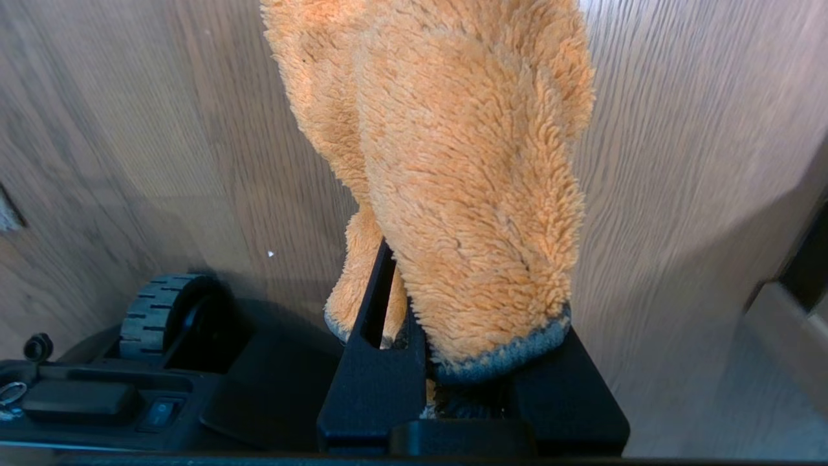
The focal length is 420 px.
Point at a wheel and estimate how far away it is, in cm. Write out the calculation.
Pixel: (162, 309)
Edges: (140, 290), (181, 331)
Apparent span = sqrt((181 - 140)^2 + (331 - 290)^2) = 58 px
True span: about 6.6 cm
Depth = focal length * true span / apparent span = 420 * 6.6 / 58 = 47.8 cm
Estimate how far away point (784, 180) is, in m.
0.415
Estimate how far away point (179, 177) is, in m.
0.469
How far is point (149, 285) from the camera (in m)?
0.476
